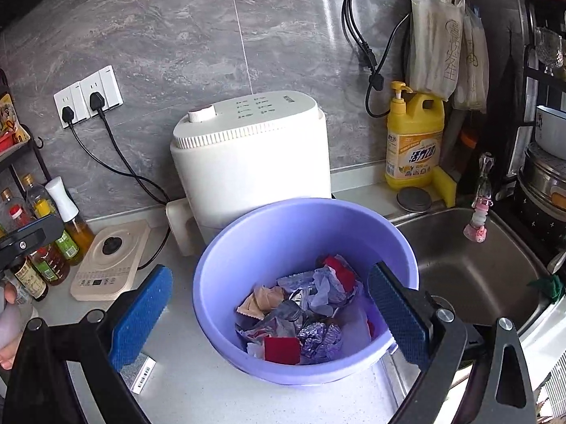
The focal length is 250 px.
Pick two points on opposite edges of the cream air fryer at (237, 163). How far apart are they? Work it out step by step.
Actual size ≈ 18.7 cm
Edges: (182, 186), (325, 127)
Size in pixels = √((325 - 182)² + (186 - 127)²) = 155 px
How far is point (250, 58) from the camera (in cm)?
41.3
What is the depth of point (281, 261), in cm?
30.8
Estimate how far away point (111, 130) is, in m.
0.444
